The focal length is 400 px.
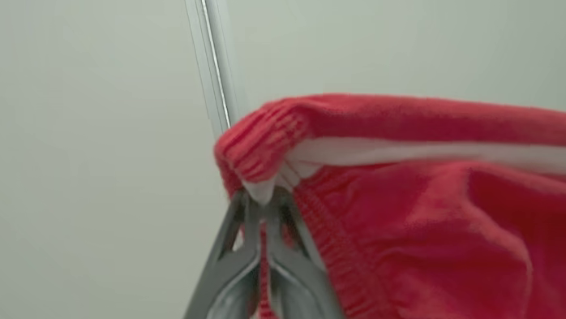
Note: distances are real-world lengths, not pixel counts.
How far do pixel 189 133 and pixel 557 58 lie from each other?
901 mm

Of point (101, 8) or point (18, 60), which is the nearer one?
point (18, 60)

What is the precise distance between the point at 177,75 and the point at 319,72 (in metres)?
0.259

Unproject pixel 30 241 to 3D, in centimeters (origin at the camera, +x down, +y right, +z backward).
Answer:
(12.0, -36.9, -56.2)

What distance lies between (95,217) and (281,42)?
1.421 ft

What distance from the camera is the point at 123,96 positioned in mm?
628

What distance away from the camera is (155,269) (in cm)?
61.7

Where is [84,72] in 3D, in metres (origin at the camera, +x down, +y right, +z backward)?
(-0.135, -0.308, -0.610)

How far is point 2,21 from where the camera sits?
1.886ft

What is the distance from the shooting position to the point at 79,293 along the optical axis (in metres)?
0.575

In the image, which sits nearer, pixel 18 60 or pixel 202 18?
pixel 18 60

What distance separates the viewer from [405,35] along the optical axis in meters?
0.820

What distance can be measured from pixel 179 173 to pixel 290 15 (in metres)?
0.350

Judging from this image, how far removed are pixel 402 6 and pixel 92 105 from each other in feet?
2.046

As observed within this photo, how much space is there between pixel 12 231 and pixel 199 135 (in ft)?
1.021

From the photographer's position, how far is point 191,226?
64.6 cm

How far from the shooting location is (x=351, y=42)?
774 mm

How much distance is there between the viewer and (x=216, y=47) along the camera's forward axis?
0.672m

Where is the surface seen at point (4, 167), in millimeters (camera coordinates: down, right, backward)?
(12, -406, -561)

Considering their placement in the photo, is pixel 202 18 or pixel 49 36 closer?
pixel 49 36

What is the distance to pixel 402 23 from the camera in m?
0.820
